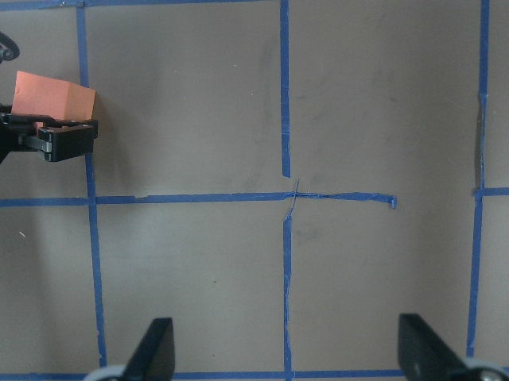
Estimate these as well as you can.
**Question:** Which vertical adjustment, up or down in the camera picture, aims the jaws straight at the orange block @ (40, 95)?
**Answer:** Up.

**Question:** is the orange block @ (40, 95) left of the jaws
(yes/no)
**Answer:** Yes.

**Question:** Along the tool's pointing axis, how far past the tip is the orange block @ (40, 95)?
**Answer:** 238 mm.

